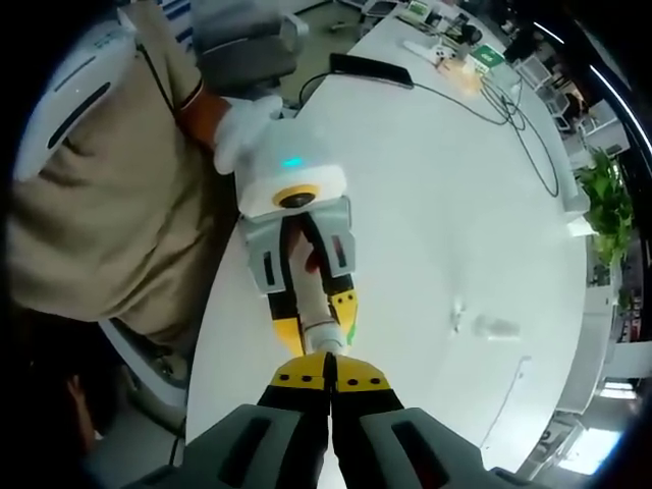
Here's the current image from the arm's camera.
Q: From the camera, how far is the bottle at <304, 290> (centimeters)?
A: 22.7
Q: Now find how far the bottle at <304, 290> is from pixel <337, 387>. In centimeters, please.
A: 15.6
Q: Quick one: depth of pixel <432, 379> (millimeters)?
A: 243
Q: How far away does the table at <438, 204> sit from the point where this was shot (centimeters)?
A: 28.0
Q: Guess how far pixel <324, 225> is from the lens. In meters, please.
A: 0.174
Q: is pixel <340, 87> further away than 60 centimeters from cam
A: no
